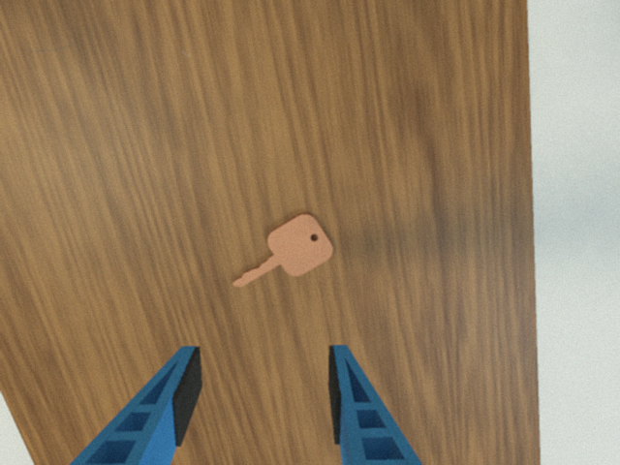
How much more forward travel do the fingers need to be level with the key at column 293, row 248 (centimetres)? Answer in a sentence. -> Along the tool axis, the key at column 293, row 248 sits beyond the tool tip by 9.3 cm.
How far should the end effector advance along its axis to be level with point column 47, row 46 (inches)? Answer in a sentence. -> The axial distance from the jaws to point column 47, row 46 is 3.7 in.
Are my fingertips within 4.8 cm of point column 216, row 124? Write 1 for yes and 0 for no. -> 0
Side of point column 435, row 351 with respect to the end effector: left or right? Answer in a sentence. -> In this image, point column 435, row 351 sits on the gripper's right.
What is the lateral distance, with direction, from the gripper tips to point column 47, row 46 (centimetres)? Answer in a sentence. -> Laterally, point column 47, row 46 lies away from the gripper tips by 10.0 cm left.
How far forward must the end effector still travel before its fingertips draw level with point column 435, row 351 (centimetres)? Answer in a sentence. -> Along where the gripper points, the separation between its tips and point column 435, row 351 is 9.8 cm.
